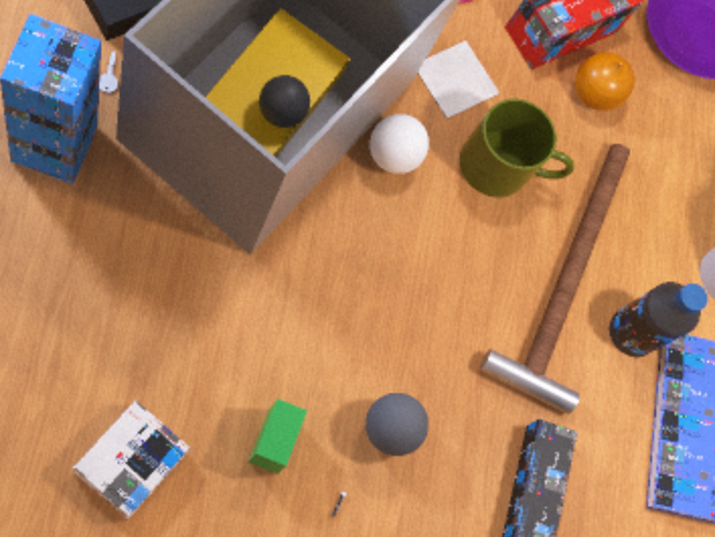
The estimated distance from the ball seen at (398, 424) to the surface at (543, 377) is 0.20 meters.
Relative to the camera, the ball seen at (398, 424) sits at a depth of 1.14 meters.
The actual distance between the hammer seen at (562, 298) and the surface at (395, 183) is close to 0.23 meters.
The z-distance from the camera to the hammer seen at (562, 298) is 1.28 meters.
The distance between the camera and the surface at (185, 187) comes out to 1.21 meters.
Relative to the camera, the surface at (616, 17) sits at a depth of 1.38 meters.
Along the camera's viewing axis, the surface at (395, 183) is 1.31 meters out.
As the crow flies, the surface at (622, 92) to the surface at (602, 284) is 0.23 meters.
